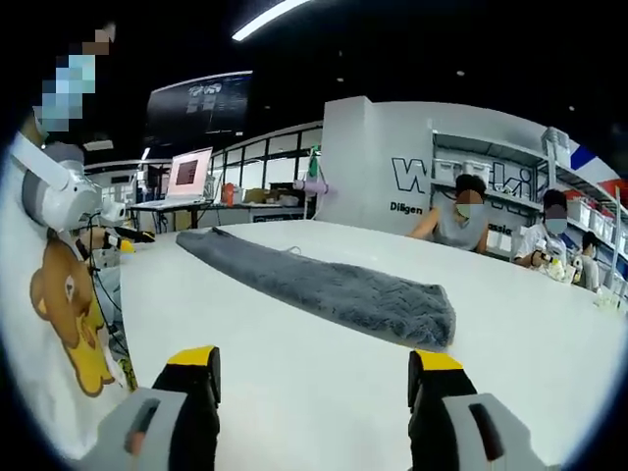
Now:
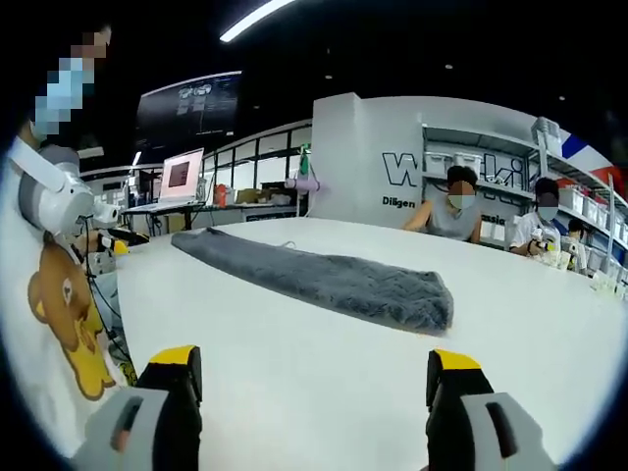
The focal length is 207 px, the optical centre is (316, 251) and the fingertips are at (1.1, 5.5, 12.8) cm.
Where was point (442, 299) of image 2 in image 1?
[445, 316]
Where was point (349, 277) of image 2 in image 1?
[353, 287]
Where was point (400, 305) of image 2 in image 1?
[403, 320]
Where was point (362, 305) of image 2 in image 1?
[364, 319]
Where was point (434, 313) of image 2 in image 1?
[435, 330]
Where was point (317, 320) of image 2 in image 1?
[318, 331]
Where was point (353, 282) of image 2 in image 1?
[357, 293]
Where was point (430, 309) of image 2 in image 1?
[431, 326]
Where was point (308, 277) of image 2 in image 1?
[311, 286]
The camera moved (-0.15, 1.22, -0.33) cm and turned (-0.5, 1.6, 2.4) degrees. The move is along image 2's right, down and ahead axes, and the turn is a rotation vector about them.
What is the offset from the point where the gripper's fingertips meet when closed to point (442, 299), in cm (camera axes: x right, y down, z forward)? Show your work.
Match in image 1: (445, 316)
Lens distortion: too large to triangulate
Depth: about 23.0 cm
Right of the camera: about 16.5 cm
Down from the camera: about 6.4 cm
From the fingertips = (right, down, depth) - fingertips = (16.5, 6.4, 23.0) - (1.1, 5.5, 12.8) = (15.4, 0.9, 10.2) cm
Between the fingers? no
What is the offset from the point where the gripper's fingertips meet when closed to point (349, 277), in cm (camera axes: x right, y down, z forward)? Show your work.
Match in image 1: (353, 287)
Lens distortion: small
Corrected for the turn = (353, 287) rotated by (0.5, -1.6, -2.4) degrees = (348, 284)
Parallax in y = 284 - 277 = 7 px, too small to triangulate
Depth: about 35.0 cm
Right of the camera = (x - centre x) * depth / focal length = (349 - 316) * 35.0 / 207 = 5.6 cm
Down from the camera = (y - centre y) * depth / focal length = (277 - 251) * 35.0 / 207 = 4.4 cm
From the fingertips = (right, down, depth) - fingertips = (5.6, 4.4, 35.0) - (1.1, 5.5, 12.8) = (4.5, -1.1, 22.2) cm
Between the fingers? no
